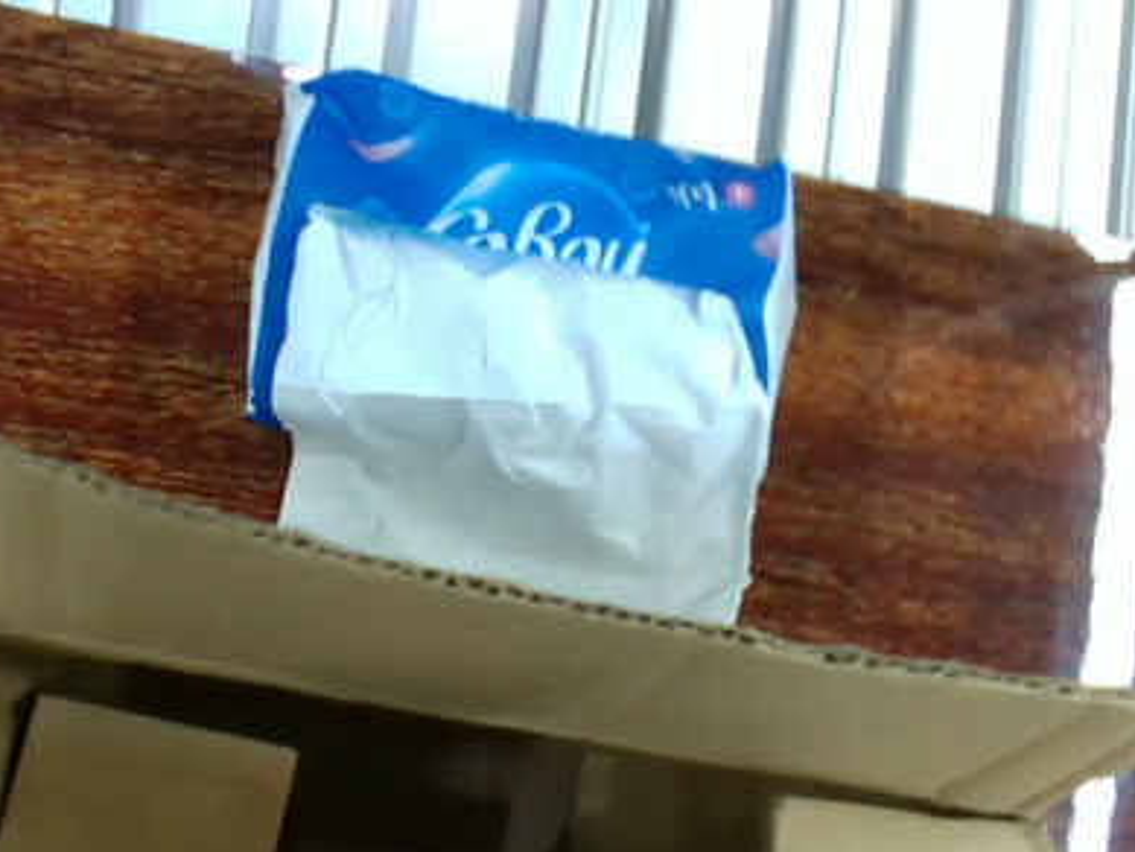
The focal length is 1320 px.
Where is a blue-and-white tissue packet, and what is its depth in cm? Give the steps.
Location: (526, 272)
Endpoints: (255, 297), (775, 391)
Apparent size = sqrt((775 - 255)^2 + (391 - 297)^2) = 528 px
True size ≈ 14.0 cm
Depth = focal length * true size / apparent size = 1320 * 14.0 / 528 = 35.0 cm
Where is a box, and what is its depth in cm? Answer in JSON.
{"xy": [818, 786], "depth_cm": 25.0}
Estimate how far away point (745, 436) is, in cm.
35.0
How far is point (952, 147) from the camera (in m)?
0.427
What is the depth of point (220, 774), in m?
0.308
